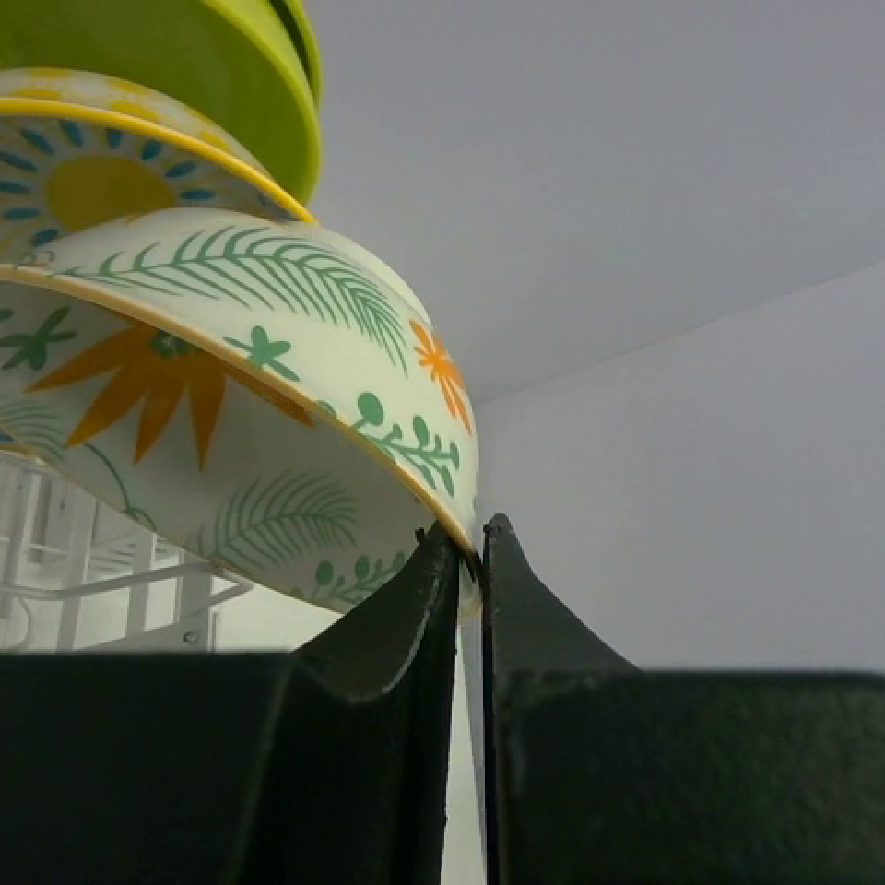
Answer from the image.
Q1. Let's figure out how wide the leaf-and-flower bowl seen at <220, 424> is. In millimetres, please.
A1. 83 millimetres

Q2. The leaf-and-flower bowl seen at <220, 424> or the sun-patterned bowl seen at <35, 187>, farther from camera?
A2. The leaf-and-flower bowl

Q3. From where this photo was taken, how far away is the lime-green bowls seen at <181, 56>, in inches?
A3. 7.6 inches

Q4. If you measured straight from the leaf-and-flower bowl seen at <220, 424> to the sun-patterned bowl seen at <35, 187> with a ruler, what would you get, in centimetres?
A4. 6.4 centimetres

